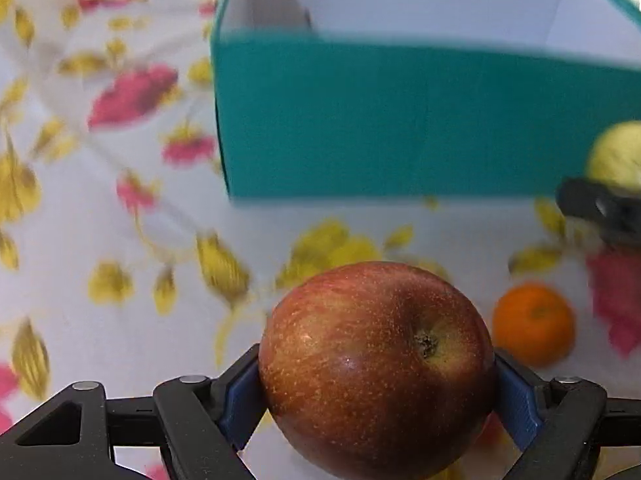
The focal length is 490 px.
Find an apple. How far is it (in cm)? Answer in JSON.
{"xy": [378, 376], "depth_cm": 9.8}
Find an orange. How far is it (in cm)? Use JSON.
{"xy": [535, 326], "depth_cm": 20.5}
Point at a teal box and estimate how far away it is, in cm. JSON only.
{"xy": [385, 62], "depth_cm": 21.5}
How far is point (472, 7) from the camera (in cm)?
40.1
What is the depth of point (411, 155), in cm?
26.4
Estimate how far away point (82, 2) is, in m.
0.38
